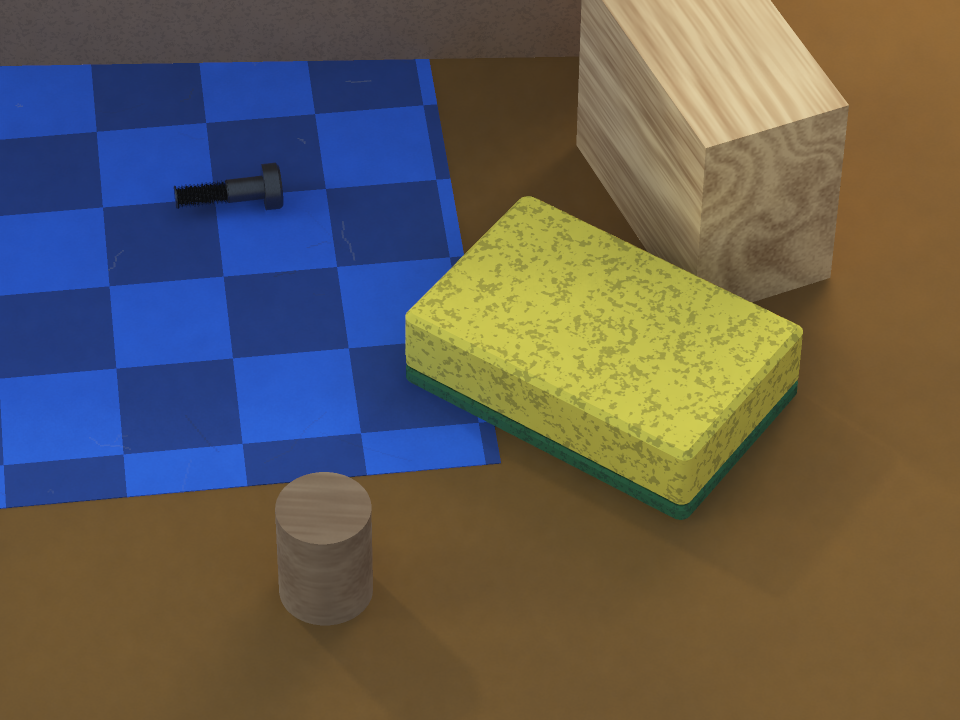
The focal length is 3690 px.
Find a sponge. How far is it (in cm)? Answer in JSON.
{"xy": [603, 355], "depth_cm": 112.0}
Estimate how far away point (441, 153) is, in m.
1.225
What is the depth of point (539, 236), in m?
1.156
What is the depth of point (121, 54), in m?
1.251
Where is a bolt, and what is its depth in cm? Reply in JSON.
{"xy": [236, 190], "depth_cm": 119.7}
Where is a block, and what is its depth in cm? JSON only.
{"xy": [714, 138], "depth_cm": 112.2}
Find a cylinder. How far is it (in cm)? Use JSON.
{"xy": [324, 548], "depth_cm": 106.0}
